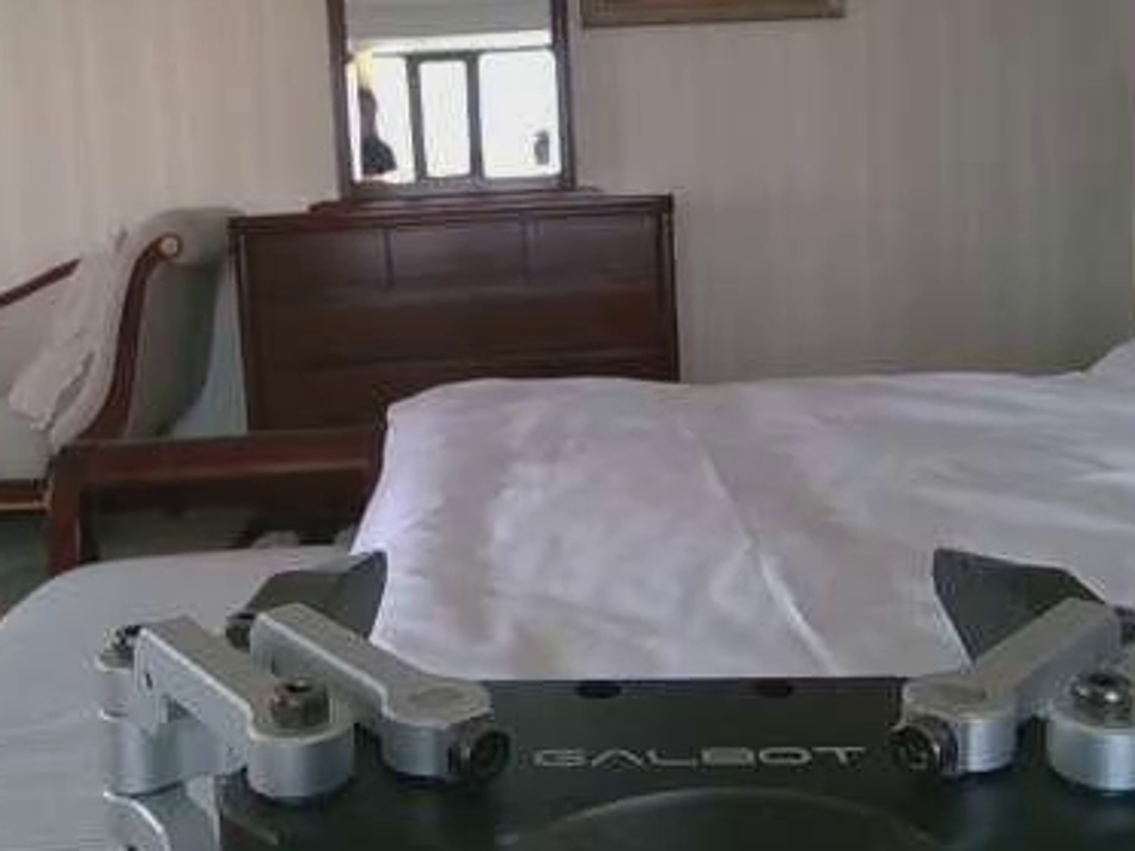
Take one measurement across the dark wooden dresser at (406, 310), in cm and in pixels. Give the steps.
Actual size ≈ 113.4 cm
Edge pixels: (243, 320), (673, 295)
Apparent size = √((673 − 243)² + (320 − 295)²) = 431 px
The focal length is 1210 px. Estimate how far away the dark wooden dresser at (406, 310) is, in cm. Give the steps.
Depth = focal length × actual size / apparent size = 1210 × 113.4 / 431 = 318.4 cm
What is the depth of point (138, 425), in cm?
297.1
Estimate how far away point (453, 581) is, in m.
0.96
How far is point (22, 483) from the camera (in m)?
2.89
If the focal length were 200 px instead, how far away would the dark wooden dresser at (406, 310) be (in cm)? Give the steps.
Depth = focal length × actual size / apparent size = 200 × 113.4 / 431 = 52.6 cm
